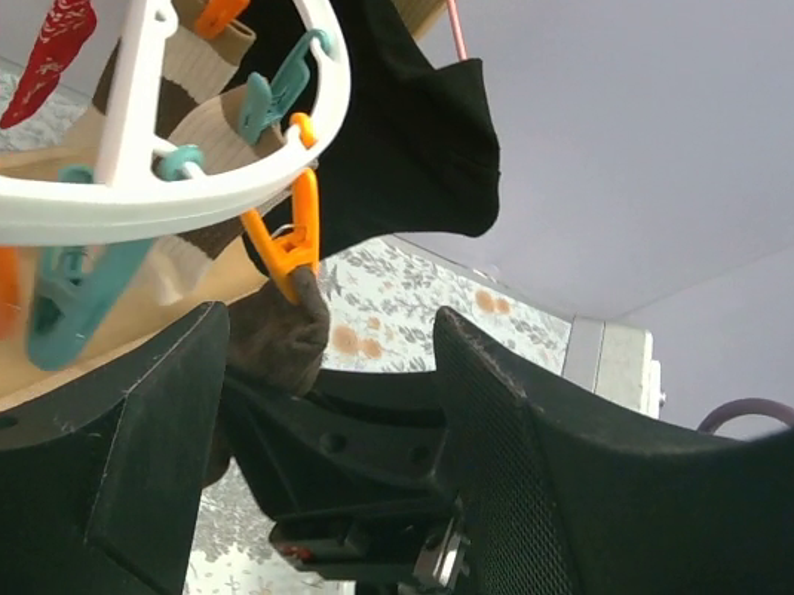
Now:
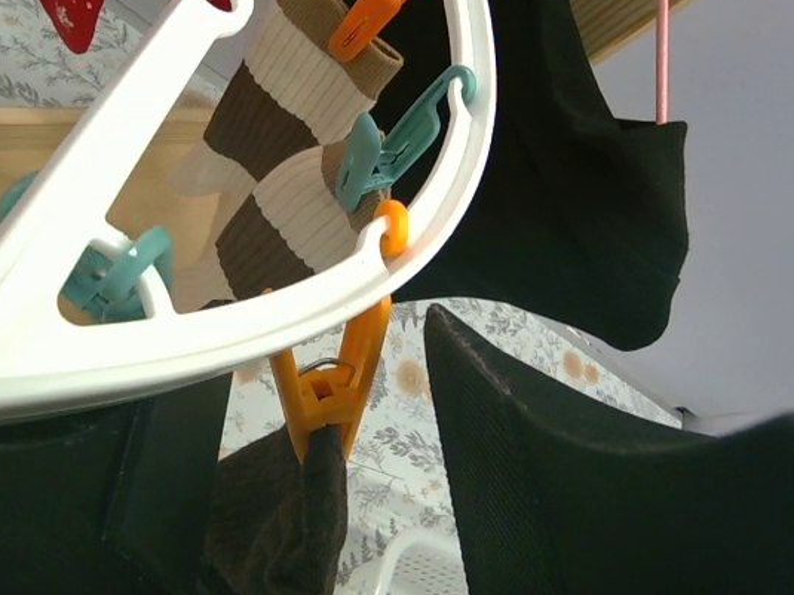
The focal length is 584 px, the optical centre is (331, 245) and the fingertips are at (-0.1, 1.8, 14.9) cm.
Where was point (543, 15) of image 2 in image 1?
[366, 0]
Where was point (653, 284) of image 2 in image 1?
[481, 179]
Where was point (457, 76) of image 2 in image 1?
[314, 36]
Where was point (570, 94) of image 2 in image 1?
[396, 54]
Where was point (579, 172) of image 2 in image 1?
[413, 109]
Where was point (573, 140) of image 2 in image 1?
[402, 86]
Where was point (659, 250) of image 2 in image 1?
[479, 152]
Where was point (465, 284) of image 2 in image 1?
[363, 225]
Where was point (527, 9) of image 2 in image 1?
out of view
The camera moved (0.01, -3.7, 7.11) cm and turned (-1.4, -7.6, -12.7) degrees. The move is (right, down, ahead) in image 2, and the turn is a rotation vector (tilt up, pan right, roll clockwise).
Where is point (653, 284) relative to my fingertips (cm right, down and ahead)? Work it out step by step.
In image 1: (481, 179)
Lens distortion: small
Corrected for the turn = (481, 179) rotated by (1.4, 7.6, 12.7) degrees = (580, 206)
Disparity in y = 206 - 284 = -78 px
Pixels from centre = 206 - 245 = -39 px
Depth = (focal length * move down - pixels from centre * move ahead) / disparity = (584 * (-3.7) - (-39) * 7.11) / (-78) = (-2160.8 - (-277.29)) / (-78) = -1883.51 / (-78) = 24.1 cm
Right of the camera ~ 13.5 cm
Down from the camera ~ 1.6 cm
Offset = (right, down, depth) - fingertips = (13.5, 1.6, 24.1) - (-0.1, 1.8, 14.9) = (13.6, -0.2, 9.2) cm
Between the fingers? no
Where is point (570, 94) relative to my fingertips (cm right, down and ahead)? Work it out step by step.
In image 1: (396, 54)
Lens distortion: small
Corrected for the turn = (396, 54) rotated by (1.4, 7.6, 12.7) degrees = (520, 61)
Disparity in x = 520 - 570 = -50 px
Pixels from centre = 520 - 331 = 189 px
Depth = (focal length * move right - pixels from centre * move ahead) / disparity = (584 * 0.01 - 189 * 7.11) / (-50) = (5.84 - 1343.79) / (-50) = -1337.95 / (-50) = 26.8 cm
Right of the camera ~ 11.1 cm
Down from the camera ~ -7.1 cm
Offset = (right, down, depth) - fingertips = (11.1, -7.1, 26.8) - (-0.1, 1.8, 14.9) = (11.2, -8.9, 11.9) cm
Between the fingers? no
